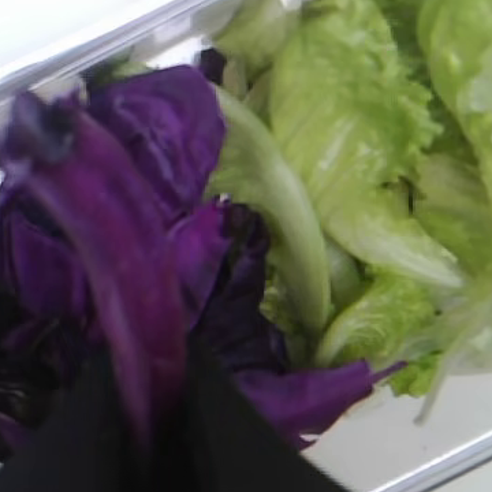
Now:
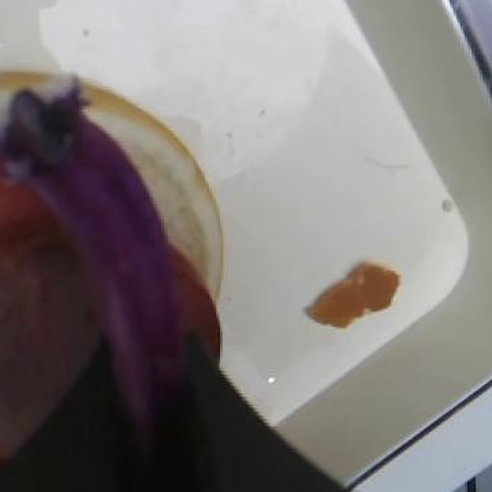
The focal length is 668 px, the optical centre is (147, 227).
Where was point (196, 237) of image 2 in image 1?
out of view
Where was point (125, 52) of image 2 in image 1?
out of view
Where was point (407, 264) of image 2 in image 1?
out of view
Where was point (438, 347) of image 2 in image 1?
out of view
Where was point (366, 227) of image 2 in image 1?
out of view
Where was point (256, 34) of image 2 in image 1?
out of view
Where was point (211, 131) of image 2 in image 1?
out of view
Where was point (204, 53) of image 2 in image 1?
out of view
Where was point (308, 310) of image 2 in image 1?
out of view
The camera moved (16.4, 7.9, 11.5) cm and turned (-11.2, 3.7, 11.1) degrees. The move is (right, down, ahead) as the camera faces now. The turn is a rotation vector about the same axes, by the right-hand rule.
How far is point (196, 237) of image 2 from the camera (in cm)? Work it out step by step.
In image 1: out of view, so can't triangulate
Estimated depth ~ 15.2 cm
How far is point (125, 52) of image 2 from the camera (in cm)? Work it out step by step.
In image 1: out of view, so can't triangulate
Estimated depth ~ 14.9 cm
